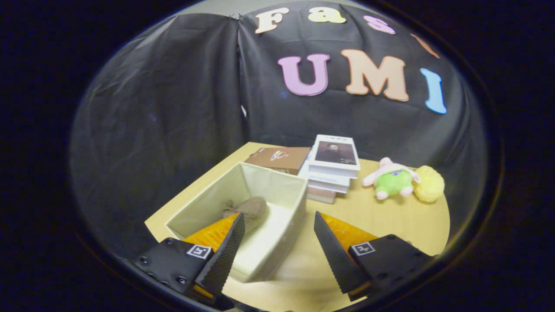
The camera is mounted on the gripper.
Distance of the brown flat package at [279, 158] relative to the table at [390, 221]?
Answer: ~19.6 in
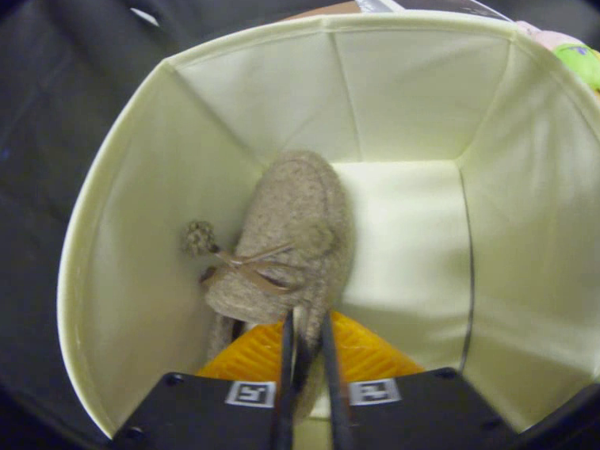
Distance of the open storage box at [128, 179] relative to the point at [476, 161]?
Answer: ~8.9 in
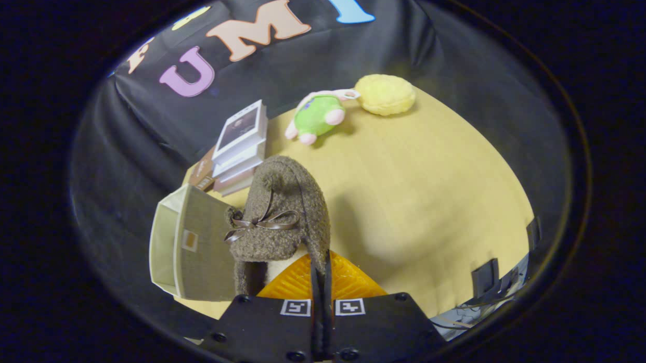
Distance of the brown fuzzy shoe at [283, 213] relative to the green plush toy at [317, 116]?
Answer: ~13.1 in
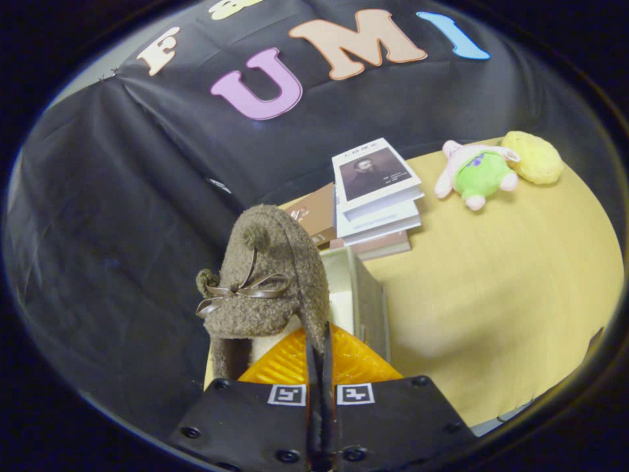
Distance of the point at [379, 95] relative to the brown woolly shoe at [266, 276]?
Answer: ~29.7 in
